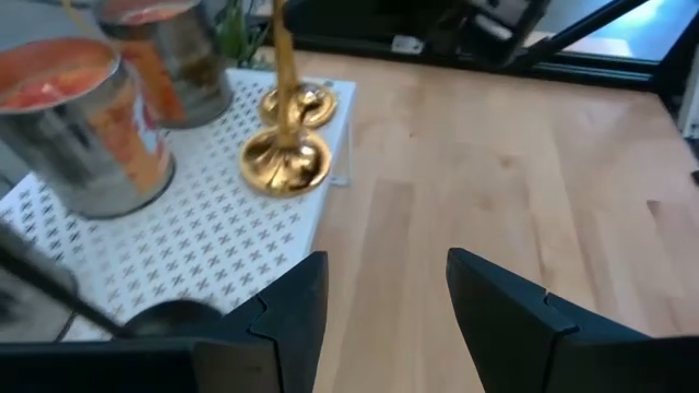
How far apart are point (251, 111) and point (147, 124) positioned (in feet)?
0.32

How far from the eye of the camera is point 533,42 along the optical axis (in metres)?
0.62

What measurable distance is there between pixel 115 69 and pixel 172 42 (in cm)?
6.1

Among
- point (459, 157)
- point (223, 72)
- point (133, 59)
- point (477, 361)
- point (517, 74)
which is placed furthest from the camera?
point (517, 74)

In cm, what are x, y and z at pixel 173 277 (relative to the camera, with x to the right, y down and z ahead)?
(-10.5, 4.6, 20.6)

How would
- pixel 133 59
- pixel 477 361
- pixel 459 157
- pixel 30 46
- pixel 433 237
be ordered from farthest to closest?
pixel 459 157, pixel 433 237, pixel 133 59, pixel 30 46, pixel 477 361

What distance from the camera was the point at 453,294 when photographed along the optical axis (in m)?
0.10

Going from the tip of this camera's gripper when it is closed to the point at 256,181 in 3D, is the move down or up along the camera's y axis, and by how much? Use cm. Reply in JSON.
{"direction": "up", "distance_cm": 3.1}

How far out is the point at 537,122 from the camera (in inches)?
20.33

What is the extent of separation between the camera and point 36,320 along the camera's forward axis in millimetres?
169

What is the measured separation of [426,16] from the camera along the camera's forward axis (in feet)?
0.56

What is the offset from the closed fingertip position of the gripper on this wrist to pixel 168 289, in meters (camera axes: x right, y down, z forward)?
(-0.115, 0.033, 0.091)

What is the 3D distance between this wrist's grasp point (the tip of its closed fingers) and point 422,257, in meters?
0.27

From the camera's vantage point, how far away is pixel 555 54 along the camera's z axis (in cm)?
59.9

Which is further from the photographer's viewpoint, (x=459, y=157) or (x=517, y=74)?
(x=517, y=74)

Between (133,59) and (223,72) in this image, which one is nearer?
(133,59)

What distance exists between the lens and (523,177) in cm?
44.7

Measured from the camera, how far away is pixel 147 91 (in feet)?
0.85

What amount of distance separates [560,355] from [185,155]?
0.902 feet

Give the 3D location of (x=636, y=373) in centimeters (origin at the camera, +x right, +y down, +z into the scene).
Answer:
(3.5, 2.1, 4.3)

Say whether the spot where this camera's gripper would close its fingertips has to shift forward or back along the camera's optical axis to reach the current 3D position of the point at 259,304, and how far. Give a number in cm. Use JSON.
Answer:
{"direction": "back", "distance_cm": 3.9}

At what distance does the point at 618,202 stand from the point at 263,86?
1.409 feet

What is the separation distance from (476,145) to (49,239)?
457 millimetres

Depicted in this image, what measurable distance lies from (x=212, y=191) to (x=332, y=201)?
18.5cm

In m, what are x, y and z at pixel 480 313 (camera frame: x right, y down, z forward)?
(0.030, 0.027, 0.084)

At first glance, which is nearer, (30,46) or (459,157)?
(30,46)

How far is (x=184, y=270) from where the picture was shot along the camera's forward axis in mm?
209
